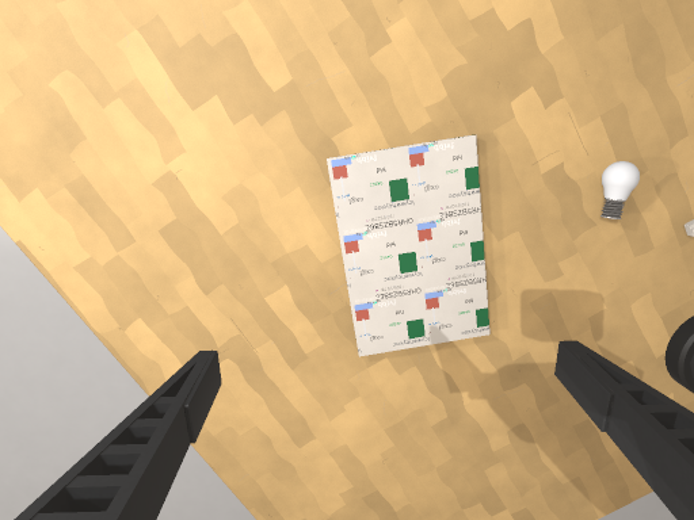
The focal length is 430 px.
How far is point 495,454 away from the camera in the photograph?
466 millimetres

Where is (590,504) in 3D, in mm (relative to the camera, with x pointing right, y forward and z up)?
(276, 492, -278)

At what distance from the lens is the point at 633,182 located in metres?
0.37

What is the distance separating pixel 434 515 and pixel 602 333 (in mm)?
268

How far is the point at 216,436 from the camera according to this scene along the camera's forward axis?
0.44 meters

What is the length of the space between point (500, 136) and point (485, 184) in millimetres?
43

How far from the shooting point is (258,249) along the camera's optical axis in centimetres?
39.2

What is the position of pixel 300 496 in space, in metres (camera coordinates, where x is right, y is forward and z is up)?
(-0.050, 0.466, -0.254)

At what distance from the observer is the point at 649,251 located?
0.41 meters

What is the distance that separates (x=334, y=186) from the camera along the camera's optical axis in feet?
1.21

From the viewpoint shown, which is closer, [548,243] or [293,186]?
[293,186]

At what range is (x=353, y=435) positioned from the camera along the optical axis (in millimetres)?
450

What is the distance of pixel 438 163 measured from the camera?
1.208 feet

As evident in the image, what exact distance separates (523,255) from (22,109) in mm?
447

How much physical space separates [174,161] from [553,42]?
1.089 ft

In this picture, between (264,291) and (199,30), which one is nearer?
(199,30)

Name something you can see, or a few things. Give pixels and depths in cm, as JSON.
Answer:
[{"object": "book", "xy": [412, 244], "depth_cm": 38.6}, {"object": "bulb", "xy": [618, 187], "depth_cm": 37.0}]
